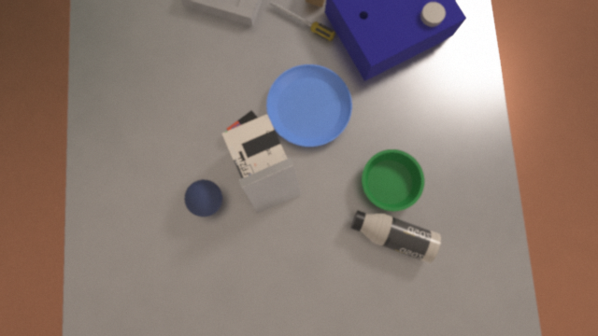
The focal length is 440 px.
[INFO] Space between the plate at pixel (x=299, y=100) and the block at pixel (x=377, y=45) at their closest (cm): 3.5 centimetres
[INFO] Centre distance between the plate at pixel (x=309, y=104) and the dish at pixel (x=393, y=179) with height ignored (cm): 17.7 centimetres
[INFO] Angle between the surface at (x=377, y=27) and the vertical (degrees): 90°
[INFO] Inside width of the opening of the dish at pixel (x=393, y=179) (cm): 8.6 centimetres
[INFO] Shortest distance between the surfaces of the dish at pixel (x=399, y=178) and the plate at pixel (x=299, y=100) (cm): 6.1 centimetres
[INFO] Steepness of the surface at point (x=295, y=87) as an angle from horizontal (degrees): 0°
